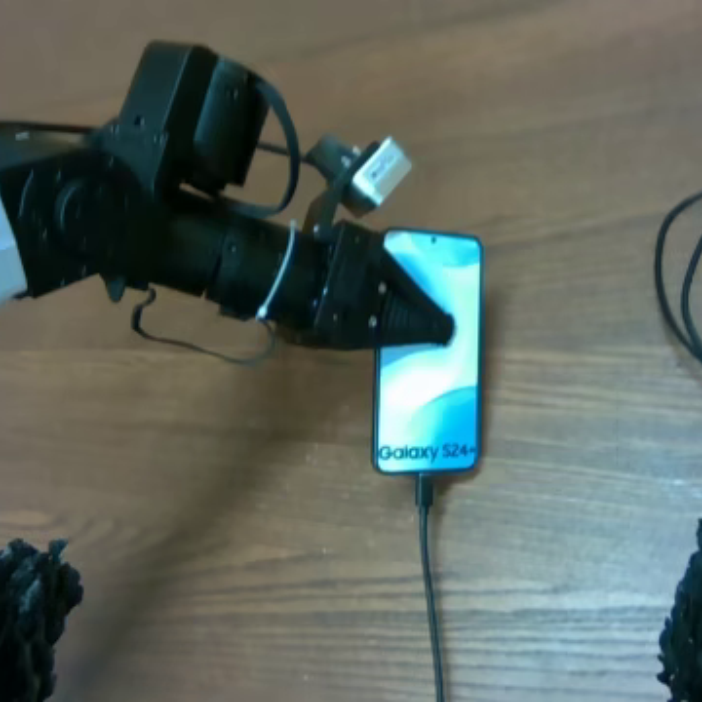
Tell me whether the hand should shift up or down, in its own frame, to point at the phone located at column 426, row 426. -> Down.
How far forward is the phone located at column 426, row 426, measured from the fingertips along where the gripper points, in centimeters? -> ~28.7cm.
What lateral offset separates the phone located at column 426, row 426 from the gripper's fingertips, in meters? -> Right by 0.032m.
